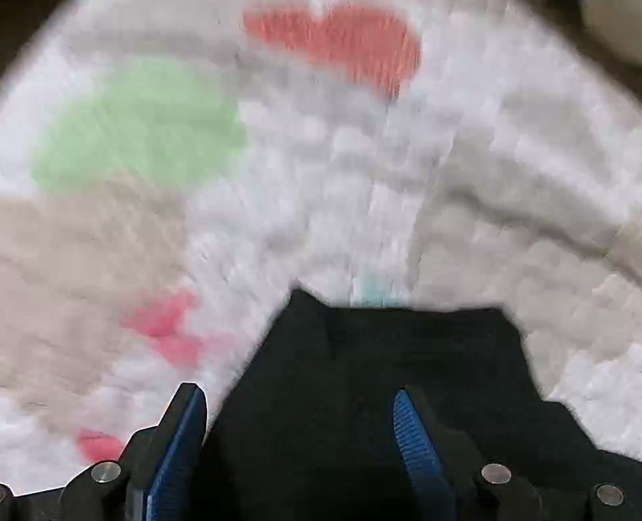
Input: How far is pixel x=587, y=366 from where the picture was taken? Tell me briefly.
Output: 152 mm or so.
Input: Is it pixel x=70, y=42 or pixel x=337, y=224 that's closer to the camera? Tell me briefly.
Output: Pixel x=337, y=224.
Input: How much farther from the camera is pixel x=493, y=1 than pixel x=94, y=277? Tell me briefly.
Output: Around 68 mm deeper.
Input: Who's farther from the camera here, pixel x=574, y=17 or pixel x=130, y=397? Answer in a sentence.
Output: That would be pixel x=574, y=17.
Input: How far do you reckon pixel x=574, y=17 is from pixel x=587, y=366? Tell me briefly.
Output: roughly 215 mm
